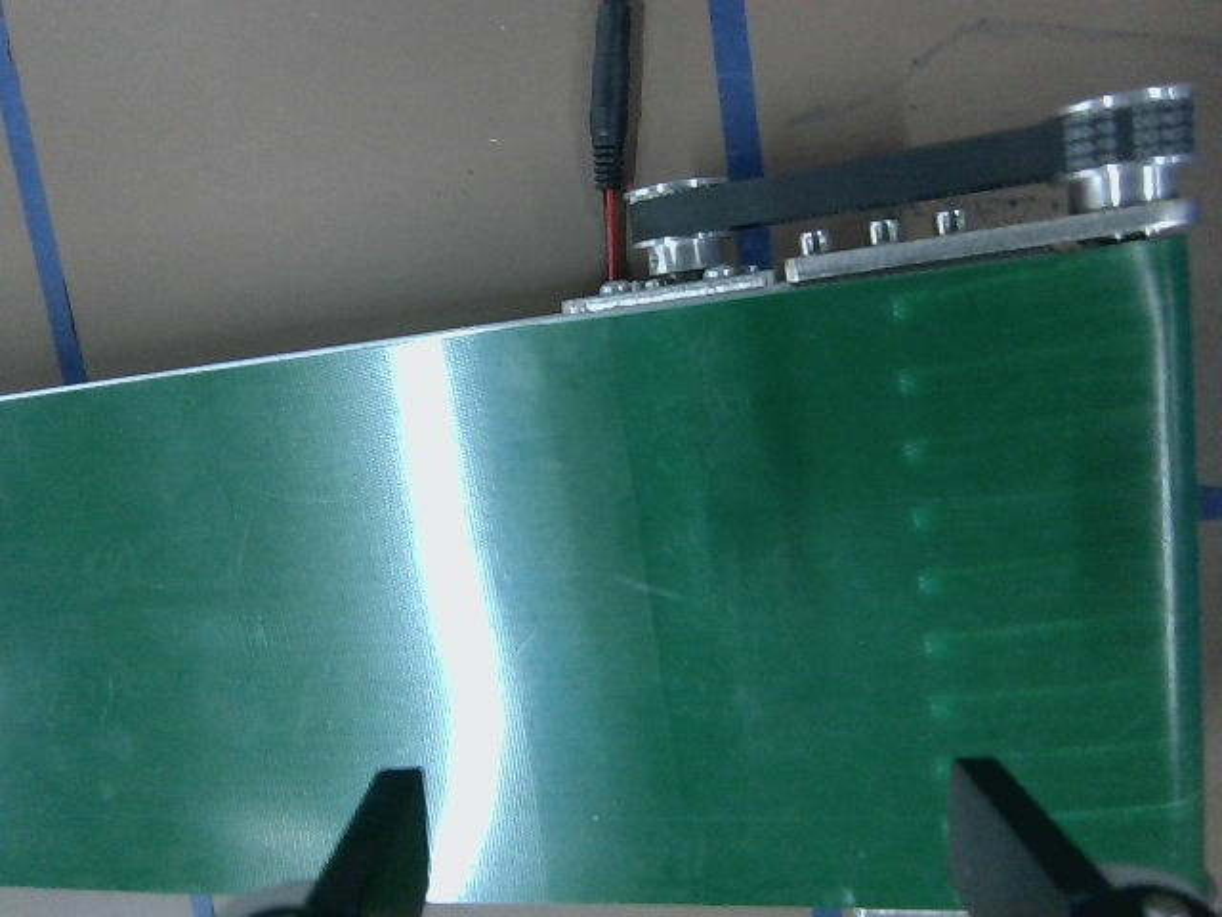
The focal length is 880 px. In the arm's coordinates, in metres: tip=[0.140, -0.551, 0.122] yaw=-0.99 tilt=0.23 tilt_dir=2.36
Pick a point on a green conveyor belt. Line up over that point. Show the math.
Green conveyor belt: pixel (684, 583)
Going straight down, the gripper lands at: (718, 669)
Error right in the image ≈ -0.008 m
Error up in the image ≈ 0.021 m
Image right, in the arm's axes = (cos(yaw), sin(yaw)) = (cos(-0.99), sin(-0.99)) = (0.549, -0.836)
Image up, in the arm's axes = (-sin(yaw), cos(yaw)) = (0.836, 0.549)
Move = error right × image right + error up × image up = -0.008 × (0.549, -0.836) + 0.021 × (0.836, 0.549) = (0.013, 0.018) m
Goal = tip + move = (0.140, -0.551) + (0.013, 0.018) = (0.153, -0.533) m
Distance to move = √(0.013² + 0.018²) = 0.022 m
Already lined up (within 0.02 m)? 0.022 ≥ 0.02, so no
